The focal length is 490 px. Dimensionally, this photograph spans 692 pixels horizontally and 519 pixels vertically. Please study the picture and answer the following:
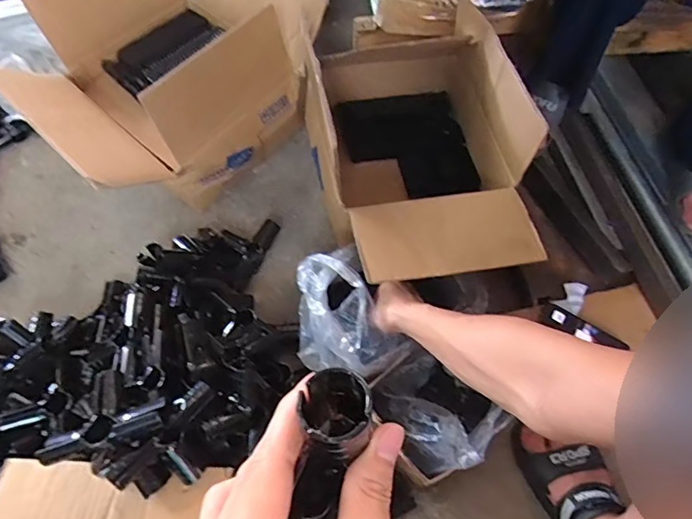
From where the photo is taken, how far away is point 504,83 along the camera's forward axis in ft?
2.350

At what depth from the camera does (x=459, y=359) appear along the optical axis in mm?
521

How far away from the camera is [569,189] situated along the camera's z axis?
0.899 meters

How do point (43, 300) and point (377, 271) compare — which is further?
point (43, 300)

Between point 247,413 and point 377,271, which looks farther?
point 377,271

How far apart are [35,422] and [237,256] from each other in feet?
1.133

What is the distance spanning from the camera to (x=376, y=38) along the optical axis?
881 mm

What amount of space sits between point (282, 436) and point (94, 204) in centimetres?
80.2

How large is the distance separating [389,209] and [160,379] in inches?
14.61

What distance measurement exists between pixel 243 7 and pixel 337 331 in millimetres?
633

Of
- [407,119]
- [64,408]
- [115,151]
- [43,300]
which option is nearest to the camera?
[64,408]

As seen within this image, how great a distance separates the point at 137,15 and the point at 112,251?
44.5cm

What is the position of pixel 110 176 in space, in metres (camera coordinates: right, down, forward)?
(-0.328, -0.116, 0.681)

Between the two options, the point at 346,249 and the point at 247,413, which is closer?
the point at 247,413

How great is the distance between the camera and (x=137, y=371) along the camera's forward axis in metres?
0.610

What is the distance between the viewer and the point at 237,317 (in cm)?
70.6

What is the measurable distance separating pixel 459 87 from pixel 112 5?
64.0 cm

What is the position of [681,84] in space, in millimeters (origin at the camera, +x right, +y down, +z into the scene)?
(662, -346, 943)

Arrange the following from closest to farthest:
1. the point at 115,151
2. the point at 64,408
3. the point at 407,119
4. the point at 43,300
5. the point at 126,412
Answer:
the point at 126,412 → the point at 64,408 → the point at 115,151 → the point at 43,300 → the point at 407,119

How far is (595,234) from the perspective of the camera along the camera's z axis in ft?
2.787

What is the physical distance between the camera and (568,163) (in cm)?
93.3

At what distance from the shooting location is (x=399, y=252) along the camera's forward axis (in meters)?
0.675

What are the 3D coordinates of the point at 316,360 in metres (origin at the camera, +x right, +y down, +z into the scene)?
(-0.043, 0.149, 0.735)
